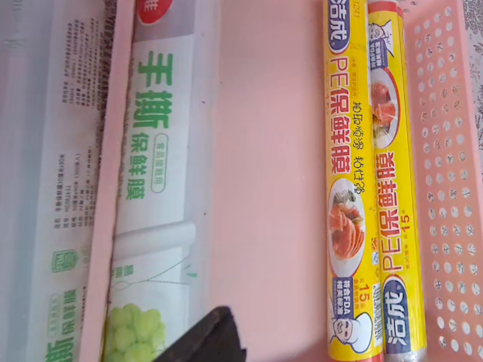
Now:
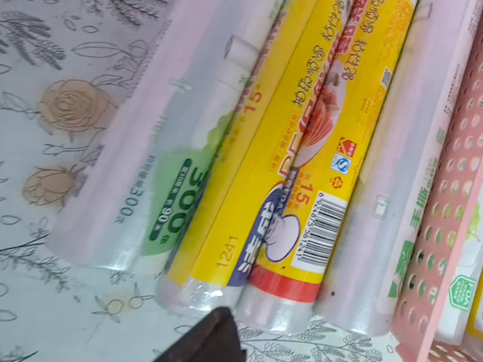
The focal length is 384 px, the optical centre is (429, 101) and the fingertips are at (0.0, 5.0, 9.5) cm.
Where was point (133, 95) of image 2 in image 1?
out of view
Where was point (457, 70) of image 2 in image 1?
[63, 163]
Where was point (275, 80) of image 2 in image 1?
out of view
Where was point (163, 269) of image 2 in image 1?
out of view
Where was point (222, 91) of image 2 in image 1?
out of view
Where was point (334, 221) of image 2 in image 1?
out of view
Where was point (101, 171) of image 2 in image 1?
out of view
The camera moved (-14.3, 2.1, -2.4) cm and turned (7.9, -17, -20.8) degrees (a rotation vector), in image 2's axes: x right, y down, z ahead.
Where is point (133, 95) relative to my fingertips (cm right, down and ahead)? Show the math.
Match in image 1: out of view, so can't triangulate
Depth by eye ≈ 18.2 cm
Right of the camera = (x - centre x) * depth / focal length = (133 - 429) * 18.2 / 384 = -14.0 cm
Down from the camera = (y - centre y) * depth / focal length = (95 - 101) * 18.2 / 384 = -0.3 cm
From the fingertips = (right, down, depth) - fingertips = (-14.0, -0.3, 18.2) - (0.0, 5.0, 9.5) = (-14.0, -5.3, 8.7) cm
Would the fingertips close on that exact spot? no
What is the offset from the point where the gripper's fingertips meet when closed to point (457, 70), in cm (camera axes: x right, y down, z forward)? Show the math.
Match in image 1: (63, 163)
Lens distortion: small
With the camera's turn undone = (63, 163) rotated by (-7.9, 17, 20.8) degrees = (226, 108)
Disparity in x = 226 - 457 = -231 px
Pixels from centre = 226 - 429 = -203 px
Depth = (focal length * move right - pixels from centre * move ahead) / disparity = (384 * (-14.3) - (-203) * (-2.4)) / (-231) = (-5491.2 - 487.2) / (-231) = -5978.4 / (-231) = 25.9 cm
Right of the camera ≈ 1.9 cm
Down from the camera ≈ -1.9 cm
From the fingertips = (right, down, depth) - fingertips = (1.9, -1.9, 25.9) - (0.0, 5.0, 9.5) = (1.9, -6.9, 16.4) cm
Would the fingertips close on that exact spot? no
